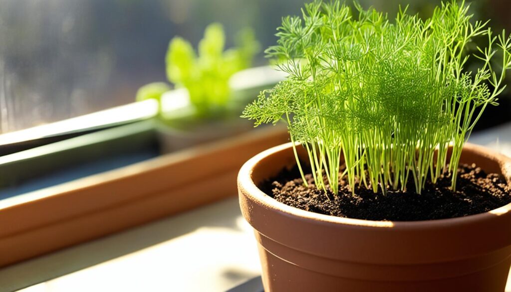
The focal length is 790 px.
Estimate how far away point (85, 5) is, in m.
0.897
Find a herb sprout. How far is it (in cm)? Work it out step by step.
Location: (205, 69)
Edges: (136, 100), (254, 39)
Span in the image = sqrt((254 - 136)**2 + (100 - 39)**2) = 133 px
Actual span ~ 17.0 cm
Distance = focal length * actual span / span in the image = 790 * 17.0 / 133 = 101.0 cm
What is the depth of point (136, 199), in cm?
87.7
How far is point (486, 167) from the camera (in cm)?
73.9
